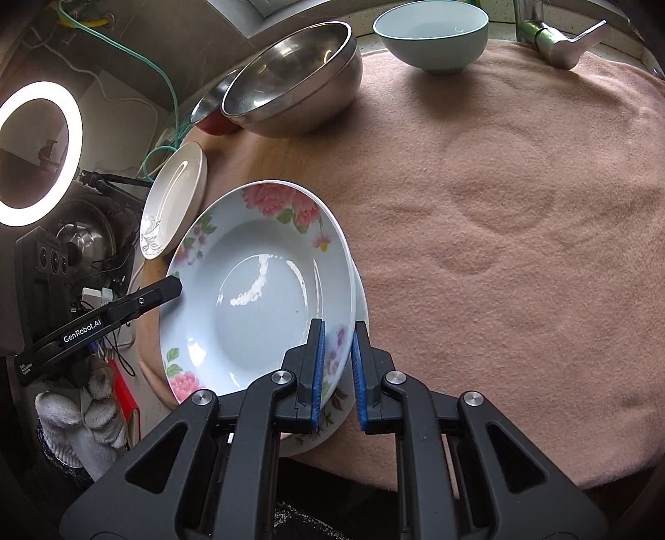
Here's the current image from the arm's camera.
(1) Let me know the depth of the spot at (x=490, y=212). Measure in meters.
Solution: 0.140
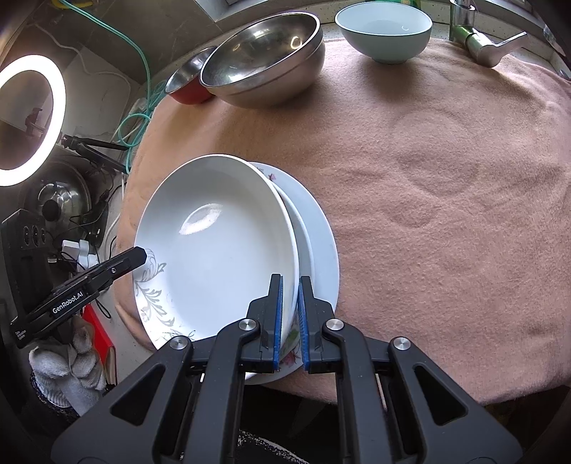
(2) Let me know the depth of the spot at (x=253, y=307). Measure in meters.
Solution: 0.090
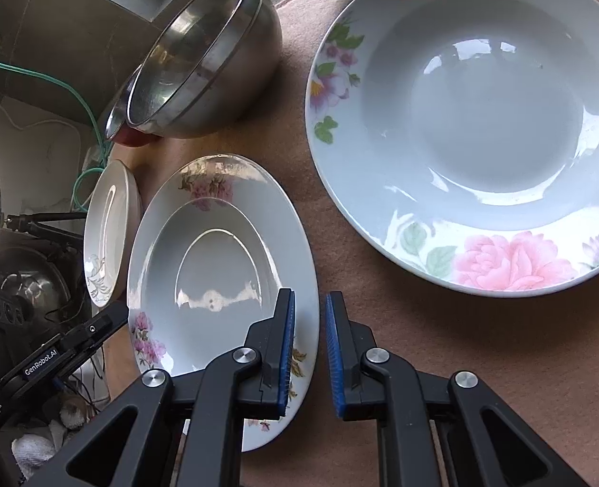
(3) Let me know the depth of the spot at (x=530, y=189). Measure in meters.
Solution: 0.097
